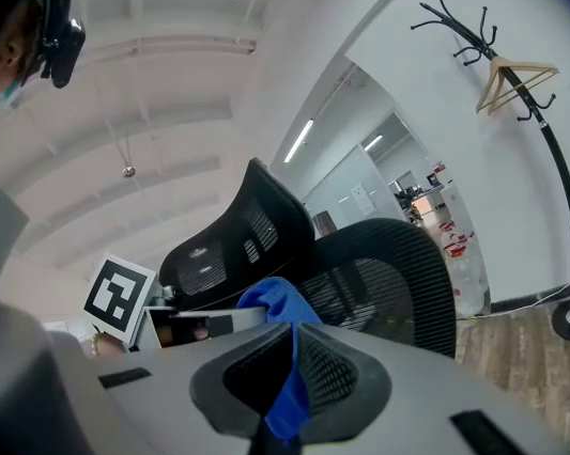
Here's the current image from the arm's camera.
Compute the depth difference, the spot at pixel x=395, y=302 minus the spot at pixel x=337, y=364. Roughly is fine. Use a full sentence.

Seen from the camera, the spot at pixel x=395, y=302 lies further off than the spot at pixel x=337, y=364 by about 8 centimeters.

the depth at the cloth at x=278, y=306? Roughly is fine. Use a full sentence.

The cloth at x=278, y=306 is at a depth of 14 centimeters.

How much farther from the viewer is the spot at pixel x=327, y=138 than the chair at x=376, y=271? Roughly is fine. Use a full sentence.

From the viewpoint, the spot at pixel x=327, y=138 is farther than the chair at x=376, y=271 by approximately 324 centimeters.

